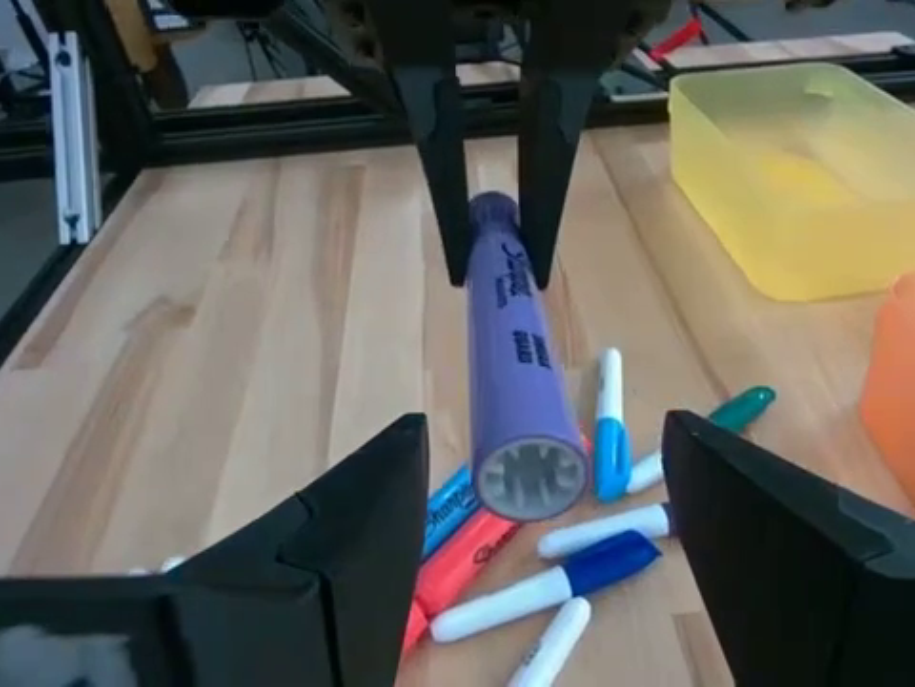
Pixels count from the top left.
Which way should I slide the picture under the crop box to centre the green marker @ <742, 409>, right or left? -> left
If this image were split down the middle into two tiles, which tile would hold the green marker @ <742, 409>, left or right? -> right
